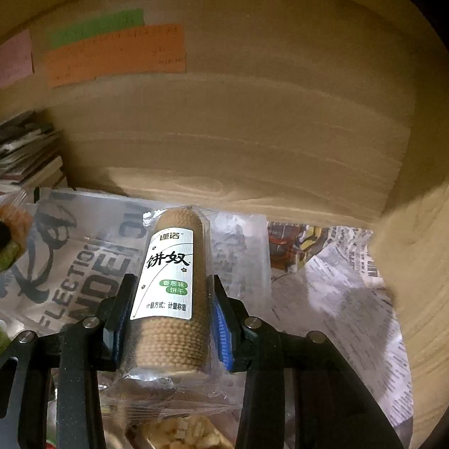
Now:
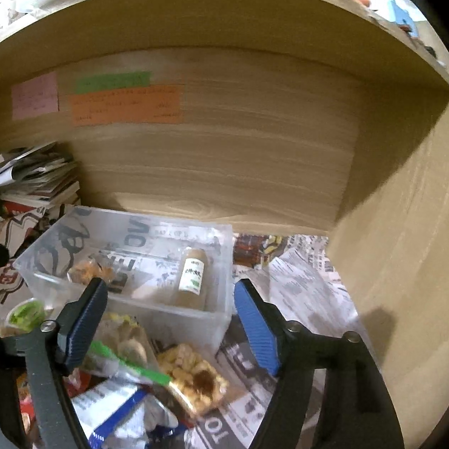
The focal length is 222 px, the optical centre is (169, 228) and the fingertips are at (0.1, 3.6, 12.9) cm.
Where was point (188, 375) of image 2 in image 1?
out of view
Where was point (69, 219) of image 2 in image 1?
[47, 206]
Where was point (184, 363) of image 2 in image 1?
[187, 435]
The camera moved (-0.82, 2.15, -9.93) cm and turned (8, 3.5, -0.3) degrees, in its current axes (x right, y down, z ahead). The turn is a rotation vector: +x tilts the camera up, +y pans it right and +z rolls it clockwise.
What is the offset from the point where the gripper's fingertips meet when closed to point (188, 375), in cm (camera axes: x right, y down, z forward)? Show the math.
Same point in image 1: out of view, so can't triangulate
Depth by eye ≈ 16.3 cm
Right of the camera ≈ 1.6 cm
Down from the camera ≈ 12.9 cm
From the fingertips = (right, down, depth) - fingertips = (1.6, 12.9, 16.3) - (0.1, 3.6, 12.9) = (1.5, 9.3, 3.4) cm
Would the fingertips close on that exact spot? no
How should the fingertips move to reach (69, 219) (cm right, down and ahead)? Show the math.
Same point in image 1: (47, 206)
Lens distortion: too large to triangulate
Depth by eye ≈ 33.1 cm
Right of the camera ≈ -16.2 cm
Down from the camera ≈ -1.4 cm
From the fingertips = (right, down, depth) - fingertips = (-16.2, -1.4, 33.1) - (0.1, 3.6, 12.9) = (-16.3, -5.0, 20.2) cm
Would the fingertips close on that exact spot? no
